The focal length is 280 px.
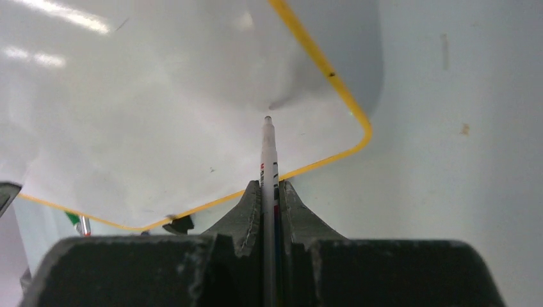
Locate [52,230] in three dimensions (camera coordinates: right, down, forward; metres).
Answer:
(-0.454, 0.155, 0.558)

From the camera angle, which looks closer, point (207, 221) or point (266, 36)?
point (266, 36)

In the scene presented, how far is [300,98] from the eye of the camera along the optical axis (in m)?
0.181

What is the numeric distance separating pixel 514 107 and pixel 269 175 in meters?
0.175

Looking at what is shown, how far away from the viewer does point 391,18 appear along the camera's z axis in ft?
0.674

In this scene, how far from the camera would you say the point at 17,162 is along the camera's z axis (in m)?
0.240

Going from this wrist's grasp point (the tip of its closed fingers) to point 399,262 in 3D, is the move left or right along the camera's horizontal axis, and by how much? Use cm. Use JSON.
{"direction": "right", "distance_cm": 1.6}

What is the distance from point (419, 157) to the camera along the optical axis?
21.5 cm

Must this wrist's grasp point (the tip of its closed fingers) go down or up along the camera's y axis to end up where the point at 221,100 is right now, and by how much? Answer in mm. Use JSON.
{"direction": "up", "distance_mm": 53}

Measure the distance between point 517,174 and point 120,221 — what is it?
39.9 cm

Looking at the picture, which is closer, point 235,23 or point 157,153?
point 235,23

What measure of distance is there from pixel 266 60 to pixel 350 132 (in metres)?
0.090

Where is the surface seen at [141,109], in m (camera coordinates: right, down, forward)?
(-0.090, -0.031, 0.186)

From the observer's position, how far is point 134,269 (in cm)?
3.3

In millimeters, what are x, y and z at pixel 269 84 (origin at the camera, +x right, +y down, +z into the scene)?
(-2, -43, 170)

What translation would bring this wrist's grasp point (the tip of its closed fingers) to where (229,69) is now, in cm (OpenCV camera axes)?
(-2.5, -6.7, 1.1)

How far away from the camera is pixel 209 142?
0.217 metres

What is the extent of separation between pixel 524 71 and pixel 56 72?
0.958ft

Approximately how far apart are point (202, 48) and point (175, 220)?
0.254m

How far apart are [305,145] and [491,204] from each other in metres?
0.142

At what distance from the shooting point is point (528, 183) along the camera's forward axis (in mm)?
186

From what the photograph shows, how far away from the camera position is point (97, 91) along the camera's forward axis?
0.173m

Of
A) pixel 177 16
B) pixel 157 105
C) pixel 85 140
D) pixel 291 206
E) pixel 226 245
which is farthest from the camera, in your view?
pixel 85 140

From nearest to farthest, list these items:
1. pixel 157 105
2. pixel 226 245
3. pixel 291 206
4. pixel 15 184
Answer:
pixel 226 245 < pixel 291 206 < pixel 157 105 < pixel 15 184

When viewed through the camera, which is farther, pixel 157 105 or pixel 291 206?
pixel 157 105

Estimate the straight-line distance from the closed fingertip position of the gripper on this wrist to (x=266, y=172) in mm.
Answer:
15

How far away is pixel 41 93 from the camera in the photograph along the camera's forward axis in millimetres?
176
